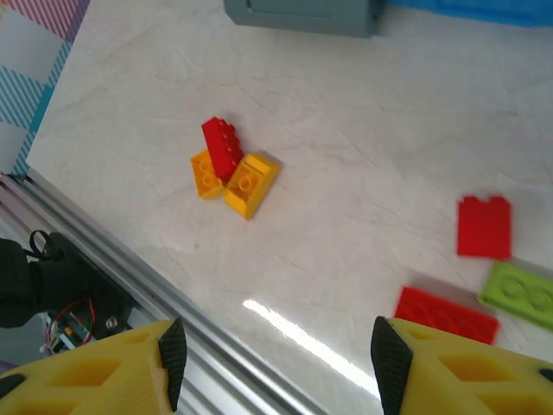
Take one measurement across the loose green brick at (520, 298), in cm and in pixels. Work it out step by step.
Real size ≈ 3.1 cm
Opposite edges: (514, 314), (532, 272)
Apparent size = sqrt((532 - 514)^2 + (314 - 272)^2) = 46 px
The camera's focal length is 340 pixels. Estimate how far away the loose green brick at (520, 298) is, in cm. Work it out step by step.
Distance = focal length * real size / apparent size = 340 * 3.1 / 46 = 22.9 cm
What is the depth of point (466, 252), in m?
0.229
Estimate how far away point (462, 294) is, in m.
0.252
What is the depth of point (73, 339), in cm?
43.0
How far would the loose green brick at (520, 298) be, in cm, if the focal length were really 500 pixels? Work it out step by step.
Distance = focal length * real size / apparent size = 500 * 3.1 / 46 = 33.7 cm
